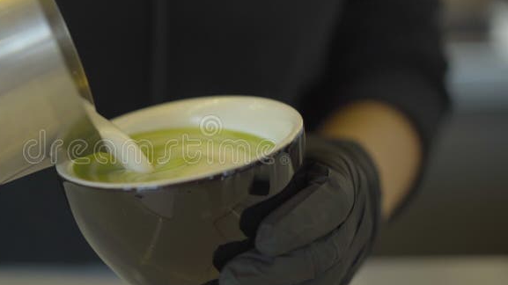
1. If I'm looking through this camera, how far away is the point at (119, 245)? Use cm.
Maybe 43.8 centimeters.
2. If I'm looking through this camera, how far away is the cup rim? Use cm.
Maybe 41.4 centimeters.
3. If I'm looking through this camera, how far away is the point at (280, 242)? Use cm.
Maybe 43.8 centimeters.
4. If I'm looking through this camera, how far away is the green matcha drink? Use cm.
Maybe 49.1 centimeters.
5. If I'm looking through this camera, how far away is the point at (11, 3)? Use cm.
Maybe 41.7 centimeters.
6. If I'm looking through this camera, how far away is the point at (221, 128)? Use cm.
Maybe 50.9 centimeters.
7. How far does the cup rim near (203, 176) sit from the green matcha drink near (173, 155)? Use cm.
That's roughly 7.9 centimeters.
